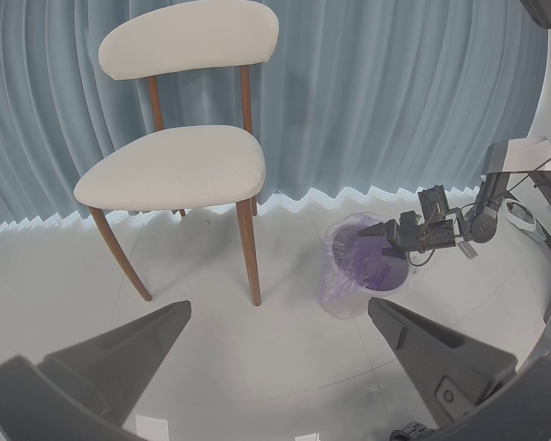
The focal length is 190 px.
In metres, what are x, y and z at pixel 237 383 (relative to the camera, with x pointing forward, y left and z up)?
(0.442, 0.109, -0.470)

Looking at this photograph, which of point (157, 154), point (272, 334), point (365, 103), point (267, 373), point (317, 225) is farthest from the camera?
point (317, 225)

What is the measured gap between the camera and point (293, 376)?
1.502 feet

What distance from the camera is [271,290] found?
26.18 inches

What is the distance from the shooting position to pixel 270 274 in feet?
2.349

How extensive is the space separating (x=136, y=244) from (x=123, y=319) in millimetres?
377

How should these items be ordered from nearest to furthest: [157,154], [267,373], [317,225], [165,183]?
[165,183] → [157,154] → [267,373] → [317,225]

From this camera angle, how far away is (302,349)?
0.515 m

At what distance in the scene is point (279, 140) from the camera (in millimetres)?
744

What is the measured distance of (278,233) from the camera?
2.859 feet

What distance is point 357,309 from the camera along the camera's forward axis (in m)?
0.512

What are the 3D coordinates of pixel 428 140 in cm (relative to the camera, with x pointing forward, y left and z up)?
(78.0, -81.1, 41.2)

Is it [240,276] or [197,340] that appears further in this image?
[240,276]

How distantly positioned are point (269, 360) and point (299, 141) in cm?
84.0

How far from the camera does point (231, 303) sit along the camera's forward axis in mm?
631

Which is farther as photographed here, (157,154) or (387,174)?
(387,174)

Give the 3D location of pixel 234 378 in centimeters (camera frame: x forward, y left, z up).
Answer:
(45.4, 11.9, -46.0)

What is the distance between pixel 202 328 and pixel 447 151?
4.912 feet

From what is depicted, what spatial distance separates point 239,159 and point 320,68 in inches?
21.38

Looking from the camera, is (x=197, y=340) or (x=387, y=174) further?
(x=387, y=174)

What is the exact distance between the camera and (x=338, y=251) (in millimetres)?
521

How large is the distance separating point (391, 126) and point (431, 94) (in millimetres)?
285

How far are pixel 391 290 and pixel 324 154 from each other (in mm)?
645
